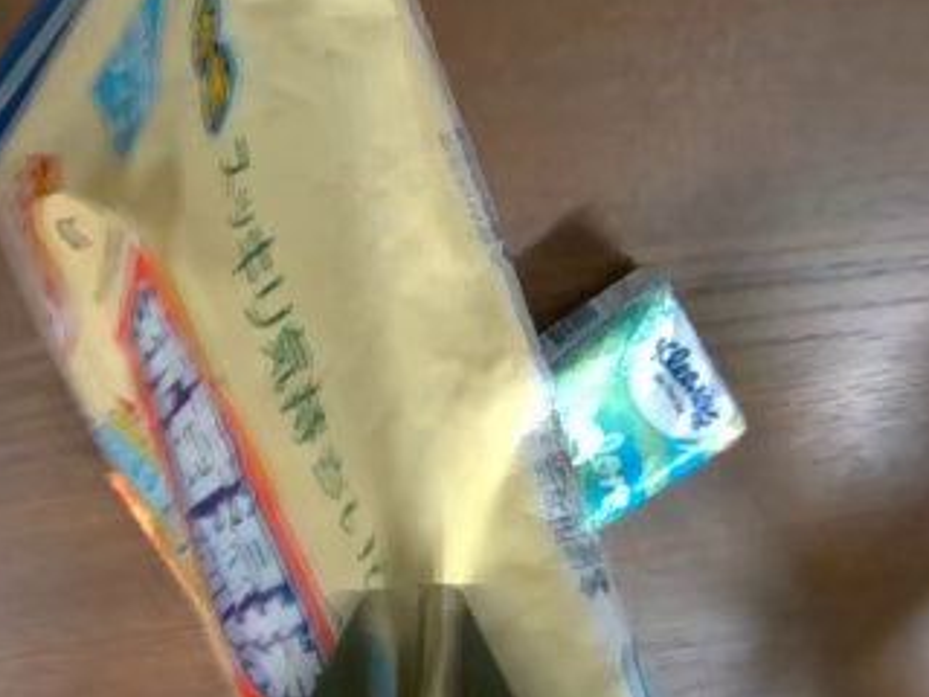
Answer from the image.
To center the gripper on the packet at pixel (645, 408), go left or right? right
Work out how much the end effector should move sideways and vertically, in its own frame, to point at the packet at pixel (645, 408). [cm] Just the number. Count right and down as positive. (6, 7)
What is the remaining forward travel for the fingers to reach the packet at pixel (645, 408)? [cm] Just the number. 15
